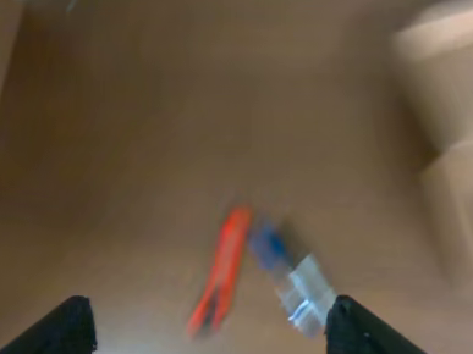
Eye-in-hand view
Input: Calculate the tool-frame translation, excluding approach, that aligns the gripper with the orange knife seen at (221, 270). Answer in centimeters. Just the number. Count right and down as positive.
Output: 0.7, 24.3
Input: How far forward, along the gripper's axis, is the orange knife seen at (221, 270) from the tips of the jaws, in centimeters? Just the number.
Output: 30.8
